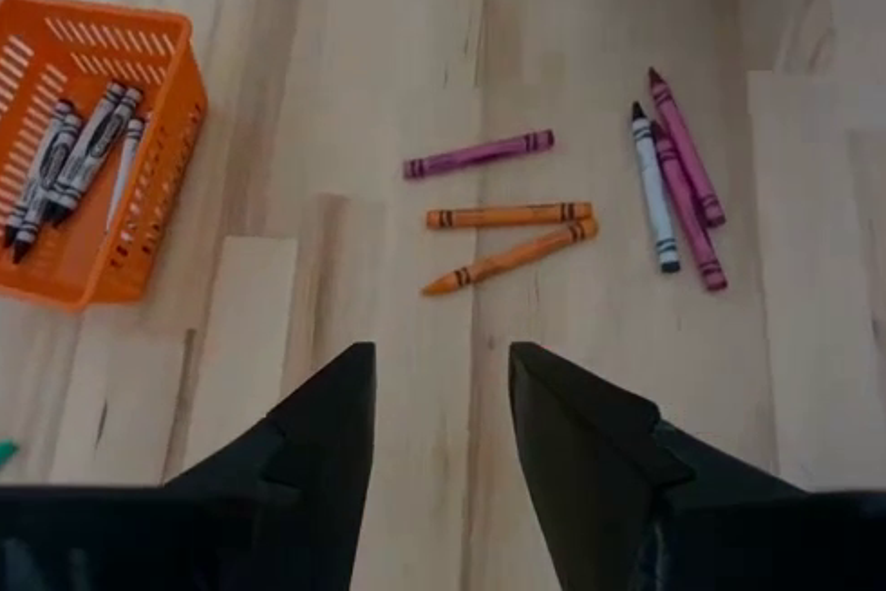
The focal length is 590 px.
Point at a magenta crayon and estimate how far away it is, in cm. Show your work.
Pixel: (534, 141)
Opposite edges: (404, 171), (554, 137)
Size in pixels = √((554 - 404)² + (171 - 137)²) = 154 px
True size ≈ 8.0 cm
Distance = focal length · true size / size in pixels = 590 · 8.0 / 154 = 30.6 cm
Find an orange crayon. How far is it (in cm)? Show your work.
Pixel: (579, 230)
Opposite edges: (424, 293), (595, 224)
Size in pixels = √((595 - 424)² + (293 - 224)²) = 184 px
True size ≈ 9.1 cm
Distance = focal length · true size / size in pixels = 590 · 9.1 / 184 = 29.2 cm
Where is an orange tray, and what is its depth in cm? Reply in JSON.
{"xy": [60, 46], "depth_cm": 32.4}
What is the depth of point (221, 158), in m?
0.327
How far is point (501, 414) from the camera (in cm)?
27.6
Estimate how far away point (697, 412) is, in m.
0.267
